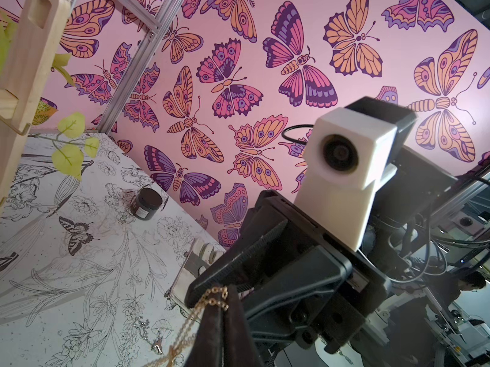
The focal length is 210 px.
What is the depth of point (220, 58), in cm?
67.5
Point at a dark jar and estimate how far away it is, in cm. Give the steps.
Pixel: (147, 202)
Edges: (135, 196), (155, 211)
Apparent size = √((155 - 135)² + (211 - 196)²) = 25 px
Physical size ≈ 6.6 cm
Distance from the camera = focal length × physical size / apparent size = 210 × 6.6 / 25 = 55.4 cm
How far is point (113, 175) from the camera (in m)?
0.638
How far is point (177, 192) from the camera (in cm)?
81.0
